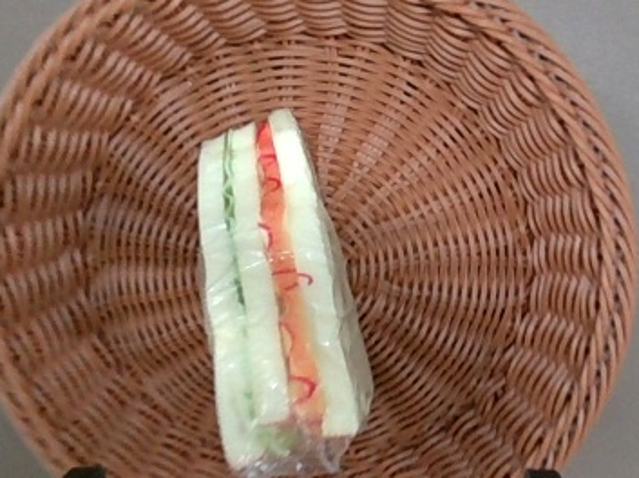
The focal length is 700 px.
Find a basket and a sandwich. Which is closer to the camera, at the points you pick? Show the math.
Basket: pixel (80, 118), depth ≈ 31.2 cm
Sandwich: pixel (277, 297), depth ≈ 26.1 cm
Depths: 26.1 < 31.2
Closer: sandwich
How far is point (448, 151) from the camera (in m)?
0.332
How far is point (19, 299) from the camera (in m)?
0.319
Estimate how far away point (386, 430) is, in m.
0.359
